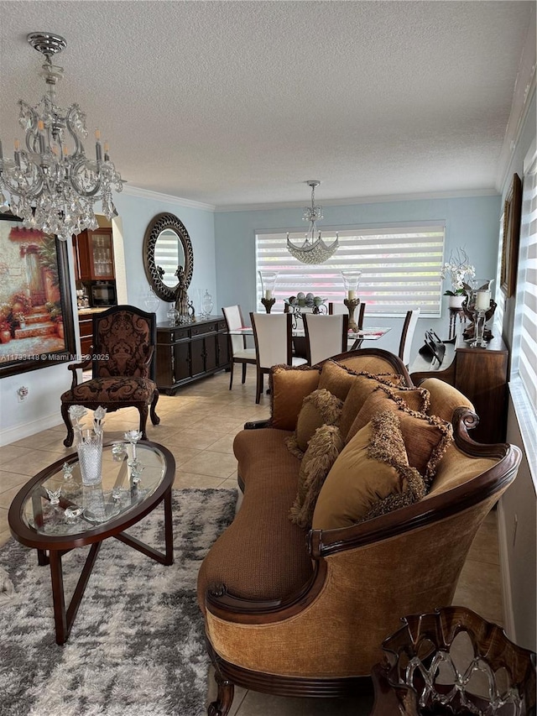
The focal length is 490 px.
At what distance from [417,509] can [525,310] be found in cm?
201

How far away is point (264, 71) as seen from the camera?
2.42 metres

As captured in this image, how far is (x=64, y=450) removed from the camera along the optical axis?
408cm

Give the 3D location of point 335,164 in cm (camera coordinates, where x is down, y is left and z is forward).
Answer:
(-178, -61, 452)

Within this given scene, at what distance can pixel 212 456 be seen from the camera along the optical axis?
3891 mm

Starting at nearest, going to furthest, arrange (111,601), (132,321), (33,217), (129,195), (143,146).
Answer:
(111,601) → (33,217) → (143,146) → (132,321) → (129,195)

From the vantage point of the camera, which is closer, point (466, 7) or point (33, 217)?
point (466, 7)

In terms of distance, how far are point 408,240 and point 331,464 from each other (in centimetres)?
547

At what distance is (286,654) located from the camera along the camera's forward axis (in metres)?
1.41

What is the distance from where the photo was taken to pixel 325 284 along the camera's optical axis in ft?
24.0

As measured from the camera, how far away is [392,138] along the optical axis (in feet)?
12.1

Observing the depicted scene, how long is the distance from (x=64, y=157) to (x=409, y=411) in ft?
6.87

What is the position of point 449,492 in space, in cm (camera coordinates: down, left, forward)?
(33, -44, 119)

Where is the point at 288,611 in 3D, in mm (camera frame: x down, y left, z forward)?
(708, -55, 1373)

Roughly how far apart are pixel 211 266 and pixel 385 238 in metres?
2.67

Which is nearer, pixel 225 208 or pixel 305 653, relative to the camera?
pixel 305 653

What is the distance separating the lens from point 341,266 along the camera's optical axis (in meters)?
7.13

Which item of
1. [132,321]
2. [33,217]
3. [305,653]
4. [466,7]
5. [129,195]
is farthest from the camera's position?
[129,195]

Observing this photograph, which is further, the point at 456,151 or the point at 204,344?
the point at 204,344

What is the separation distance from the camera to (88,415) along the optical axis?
509cm

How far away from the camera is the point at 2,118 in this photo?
3.15 m

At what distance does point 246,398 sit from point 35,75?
12.6ft

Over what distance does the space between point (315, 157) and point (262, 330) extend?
72.2 inches
